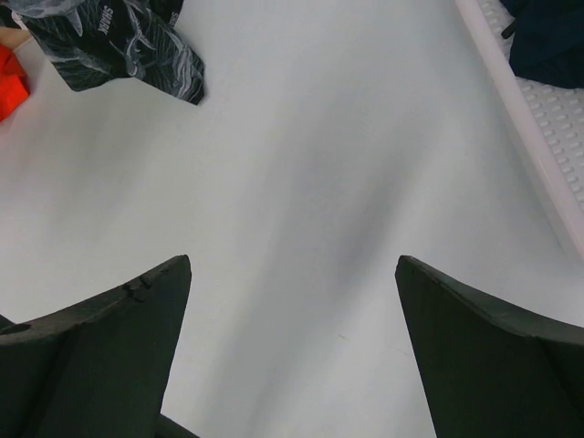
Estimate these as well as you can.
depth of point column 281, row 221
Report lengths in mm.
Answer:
375 mm
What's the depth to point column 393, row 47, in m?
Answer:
0.366 m
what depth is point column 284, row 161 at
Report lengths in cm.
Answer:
37.9 cm
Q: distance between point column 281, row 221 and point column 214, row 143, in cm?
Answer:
11.7 cm
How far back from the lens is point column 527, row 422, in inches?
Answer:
2.7 in
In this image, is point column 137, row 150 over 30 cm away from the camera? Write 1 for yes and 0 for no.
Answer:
1
